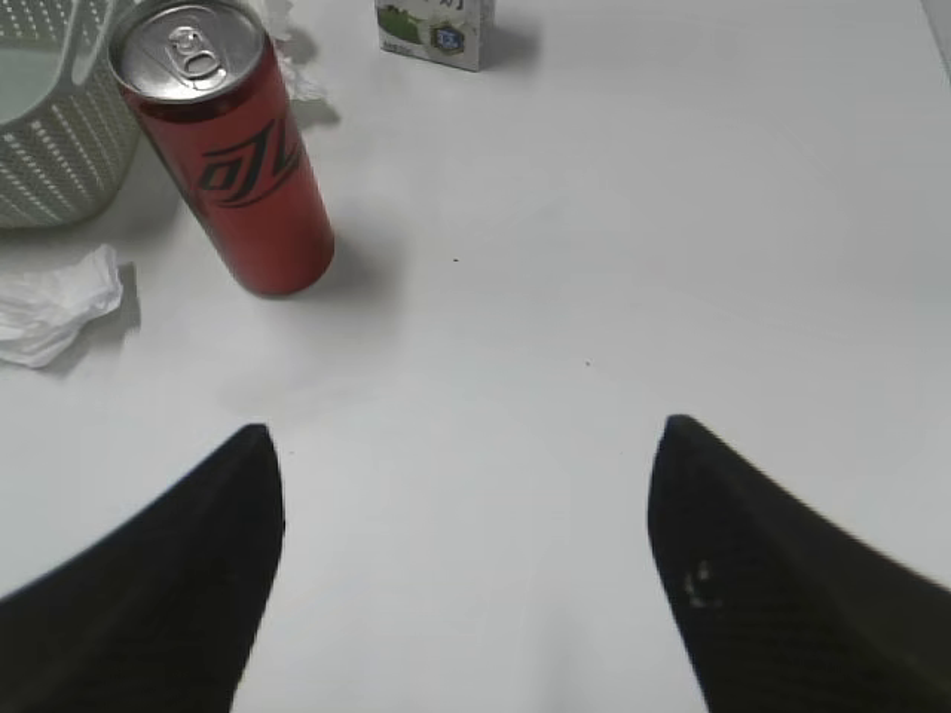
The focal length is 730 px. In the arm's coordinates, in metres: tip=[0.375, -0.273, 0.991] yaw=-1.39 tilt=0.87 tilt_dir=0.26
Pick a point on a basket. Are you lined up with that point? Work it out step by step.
Basket: at (67, 147)
Spot straight below the gripper: (514, 597)
Offset right in the image ≈ -0.191 m
Offset up in the image ≈ 0.190 m
Image right, in the arm's axes = (cos(yaw), sin(yaw)) = (cos(-1.39), sin(-1.39)) = (0.180, -0.984)
Image up, in the arm's axes = (-sin(yaw), cos(yaw)) = (0.984, 0.180)
Move = offset right · image right + offset up · image up = -0.191 · (0.180, -0.984) + 0.190 · (0.984, 0.180) = (0.153, 0.222) m
Goal = tip + move = (0.375, -0.273) + (0.153, 0.222) = (0.528, -0.051) m
Length of the move = √(0.153² + 0.222²) = 0.270 m
Lined up (within 0.02 m)? 0.270 ≥ 0.02, so no
